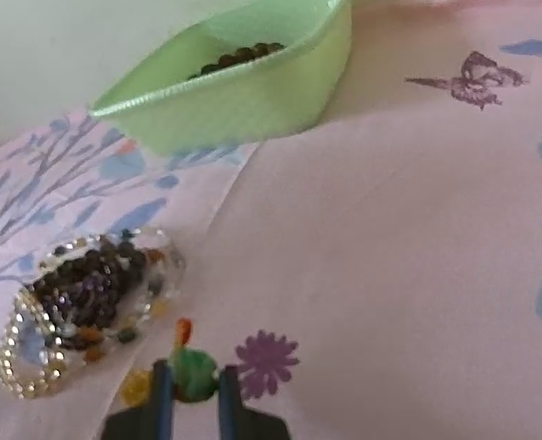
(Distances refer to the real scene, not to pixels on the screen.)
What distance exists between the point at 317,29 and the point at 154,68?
0.598 feet

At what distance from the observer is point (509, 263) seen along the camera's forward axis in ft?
0.446

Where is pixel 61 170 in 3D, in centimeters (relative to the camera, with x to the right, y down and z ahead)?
(-20.0, -5.3, 38.6)

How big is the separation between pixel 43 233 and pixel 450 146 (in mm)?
282

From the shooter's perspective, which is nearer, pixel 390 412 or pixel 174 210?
pixel 390 412

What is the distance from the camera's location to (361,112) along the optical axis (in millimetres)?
243

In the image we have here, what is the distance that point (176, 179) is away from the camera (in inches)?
10.56

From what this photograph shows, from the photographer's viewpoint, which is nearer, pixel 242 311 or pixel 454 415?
pixel 454 415

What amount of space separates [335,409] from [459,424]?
0.039 m

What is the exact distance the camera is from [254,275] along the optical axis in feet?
0.591

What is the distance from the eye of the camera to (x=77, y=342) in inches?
7.24

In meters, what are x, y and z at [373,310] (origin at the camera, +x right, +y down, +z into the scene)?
(0.036, 0.030, 0.145)

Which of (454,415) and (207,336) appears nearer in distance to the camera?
(454,415)

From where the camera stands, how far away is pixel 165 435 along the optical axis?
3.22 inches

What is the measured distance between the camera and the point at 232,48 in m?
0.380

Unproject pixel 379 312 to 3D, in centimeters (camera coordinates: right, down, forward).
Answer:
(3.8, 3.0, 14.4)

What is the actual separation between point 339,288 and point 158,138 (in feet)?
0.595

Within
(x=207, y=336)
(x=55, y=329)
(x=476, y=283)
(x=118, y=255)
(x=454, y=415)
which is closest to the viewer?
(x=454, y=415)

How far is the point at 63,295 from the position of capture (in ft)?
0.653

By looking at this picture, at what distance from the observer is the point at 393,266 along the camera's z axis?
6.15 inches

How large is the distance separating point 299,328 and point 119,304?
9.6 cm

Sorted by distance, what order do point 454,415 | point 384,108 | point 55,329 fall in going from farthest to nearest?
point 384,108
point 55,329
point 454,415

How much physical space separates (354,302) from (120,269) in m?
0.118
